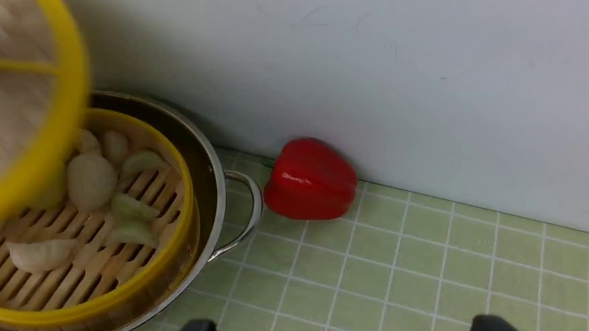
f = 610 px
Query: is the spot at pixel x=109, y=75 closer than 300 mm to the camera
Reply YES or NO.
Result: NO
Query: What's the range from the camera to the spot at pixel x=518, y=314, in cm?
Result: 56.6 cm
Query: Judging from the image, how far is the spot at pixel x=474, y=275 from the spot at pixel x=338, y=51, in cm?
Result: 25.9 cm
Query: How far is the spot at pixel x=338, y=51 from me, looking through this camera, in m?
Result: 0.524 m
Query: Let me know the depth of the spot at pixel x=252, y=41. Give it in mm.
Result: 544 mm
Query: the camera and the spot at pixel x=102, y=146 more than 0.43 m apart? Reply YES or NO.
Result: YES
